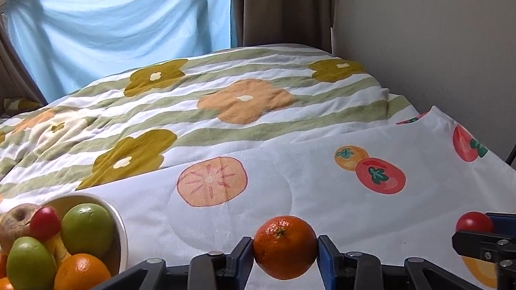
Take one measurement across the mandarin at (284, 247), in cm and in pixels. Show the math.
True span ≈ 3.5 cm
Edges: (284, 215), (284, 280)
Span in the image = 280 - 215 = 65 px
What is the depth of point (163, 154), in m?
0.618
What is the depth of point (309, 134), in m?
0.693
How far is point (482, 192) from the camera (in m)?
0.293
